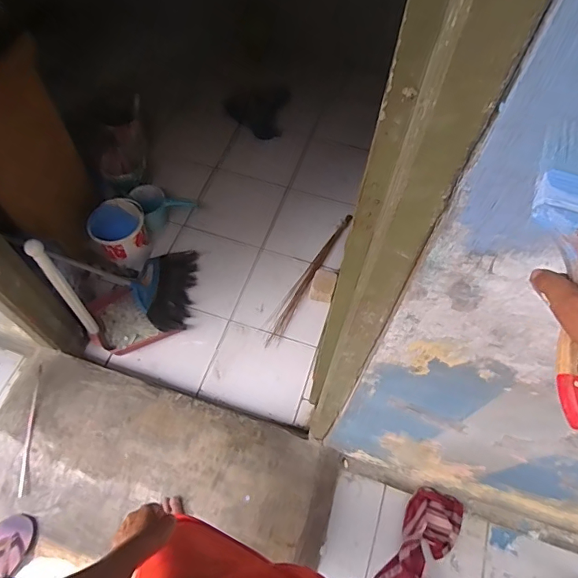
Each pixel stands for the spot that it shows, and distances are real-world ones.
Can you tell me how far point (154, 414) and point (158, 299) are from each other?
0.441 m

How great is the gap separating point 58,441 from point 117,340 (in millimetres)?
380

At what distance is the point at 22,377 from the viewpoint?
1.417 m

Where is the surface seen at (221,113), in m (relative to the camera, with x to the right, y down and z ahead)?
(-0.303, -0.783, 2.046)

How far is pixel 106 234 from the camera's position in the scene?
1.586 m

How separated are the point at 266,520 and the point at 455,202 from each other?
1.098m

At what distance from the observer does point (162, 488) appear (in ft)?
4.093

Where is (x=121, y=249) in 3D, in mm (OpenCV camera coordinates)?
(-586, -138, 1600)

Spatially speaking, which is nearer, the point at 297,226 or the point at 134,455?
the point at 134,455

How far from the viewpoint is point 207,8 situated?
6.646 ft

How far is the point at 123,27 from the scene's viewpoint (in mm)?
1833

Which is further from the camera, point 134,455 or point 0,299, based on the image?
point 134,455

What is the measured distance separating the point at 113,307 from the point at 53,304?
32.1 cm

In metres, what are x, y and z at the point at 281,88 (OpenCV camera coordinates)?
(-0.036, -0.930, 2.129)

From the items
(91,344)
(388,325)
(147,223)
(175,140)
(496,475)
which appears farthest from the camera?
(175,140)

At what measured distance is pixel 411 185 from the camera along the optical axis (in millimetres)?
393

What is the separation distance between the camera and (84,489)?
1.249 m

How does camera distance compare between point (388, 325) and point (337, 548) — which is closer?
point (388, 325)

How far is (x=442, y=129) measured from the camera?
1.117ft

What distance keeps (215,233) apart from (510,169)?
1577 millimetres

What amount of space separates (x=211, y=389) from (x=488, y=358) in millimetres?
1088

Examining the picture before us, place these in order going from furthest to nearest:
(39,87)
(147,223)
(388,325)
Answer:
(147,223) > (39,87) > (388,325)

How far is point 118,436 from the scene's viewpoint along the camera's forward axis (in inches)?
51.60
